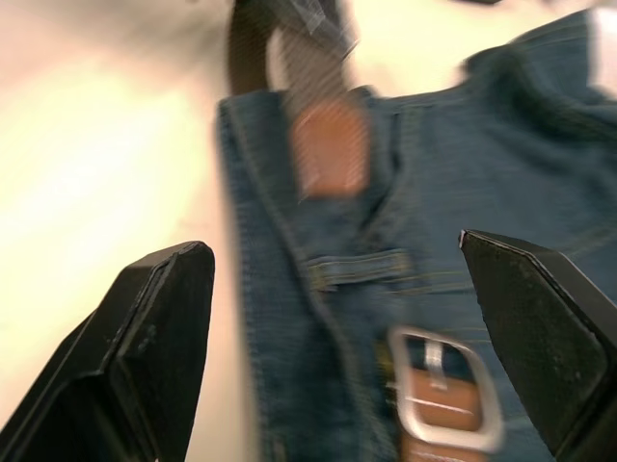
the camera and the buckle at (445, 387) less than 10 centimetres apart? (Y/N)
N
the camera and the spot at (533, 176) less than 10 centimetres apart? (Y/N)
N
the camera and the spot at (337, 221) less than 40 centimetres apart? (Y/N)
Y
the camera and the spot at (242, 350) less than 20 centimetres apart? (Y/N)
Y
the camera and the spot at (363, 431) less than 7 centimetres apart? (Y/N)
N
